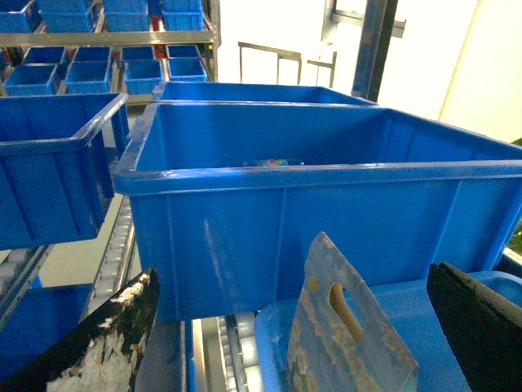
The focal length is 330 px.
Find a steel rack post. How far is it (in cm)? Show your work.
Position in the image: (371, 49)
Edge pixels: (359, 46), (388, 51)
Span in pixels = √((388 − 359)² + (51 − 46)²) = 29 px
True span ≈ 6.8 cm
Depth = focal length × true span ÷ span in pixels = 330 × 6.8 ÷ 29 = 77.4 cm
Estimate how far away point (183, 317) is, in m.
0.33
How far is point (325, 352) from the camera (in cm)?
22.0
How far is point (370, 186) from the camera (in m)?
0.31
